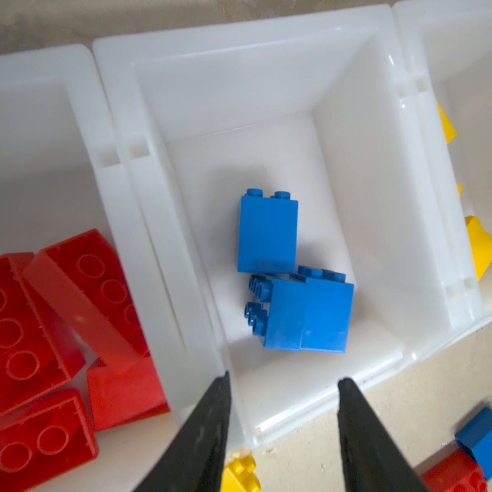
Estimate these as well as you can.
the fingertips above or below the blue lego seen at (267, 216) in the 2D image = below
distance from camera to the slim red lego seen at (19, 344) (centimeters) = 13.1
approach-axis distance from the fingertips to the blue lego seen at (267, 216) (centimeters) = 7.7
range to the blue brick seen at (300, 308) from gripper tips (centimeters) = 4.8
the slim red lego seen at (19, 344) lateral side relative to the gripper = left
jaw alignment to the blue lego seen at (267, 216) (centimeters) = 0.8 to the left / 3.1 up
